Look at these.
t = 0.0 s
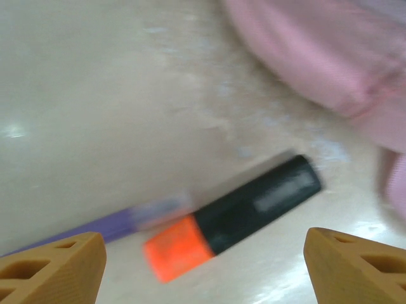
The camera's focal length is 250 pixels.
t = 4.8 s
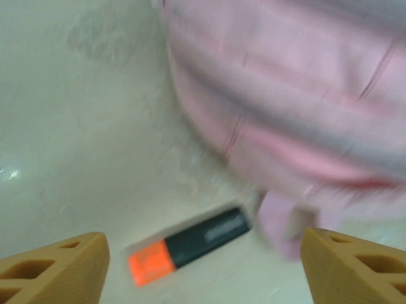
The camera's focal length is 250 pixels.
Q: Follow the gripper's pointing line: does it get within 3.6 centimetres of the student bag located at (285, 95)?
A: no
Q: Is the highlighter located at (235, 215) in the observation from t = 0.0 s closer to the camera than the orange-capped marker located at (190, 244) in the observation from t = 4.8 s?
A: yes
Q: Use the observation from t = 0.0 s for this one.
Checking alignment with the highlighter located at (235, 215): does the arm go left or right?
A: right
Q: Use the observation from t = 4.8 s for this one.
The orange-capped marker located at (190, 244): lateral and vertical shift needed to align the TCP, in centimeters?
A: 0.9 centimetres left, then 8.6 centimetres down
